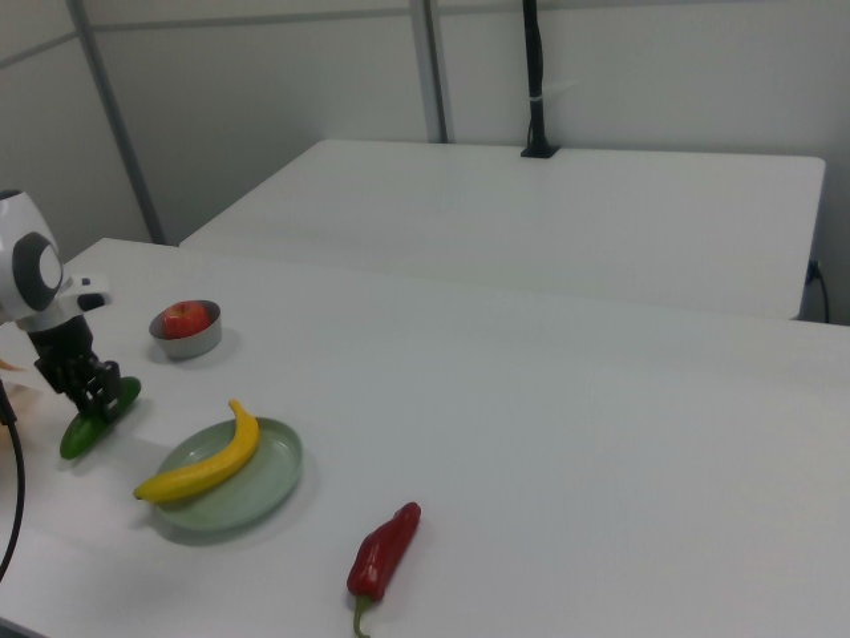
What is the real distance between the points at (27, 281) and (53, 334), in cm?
15.4
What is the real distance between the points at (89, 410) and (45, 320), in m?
0.20
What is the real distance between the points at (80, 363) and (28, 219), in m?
0.22
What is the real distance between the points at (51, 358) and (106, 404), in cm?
10.8
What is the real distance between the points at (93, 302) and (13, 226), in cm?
14.9
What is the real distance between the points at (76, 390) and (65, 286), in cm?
19.1
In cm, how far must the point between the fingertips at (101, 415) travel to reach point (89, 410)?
2.4
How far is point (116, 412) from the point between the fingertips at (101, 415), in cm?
3.6
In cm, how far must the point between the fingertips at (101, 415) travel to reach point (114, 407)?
4.2
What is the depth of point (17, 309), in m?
0.94
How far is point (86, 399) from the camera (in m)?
1.20
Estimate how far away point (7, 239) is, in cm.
95.0
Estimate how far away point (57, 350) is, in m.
1.09
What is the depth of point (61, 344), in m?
1.08
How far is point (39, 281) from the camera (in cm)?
95.1
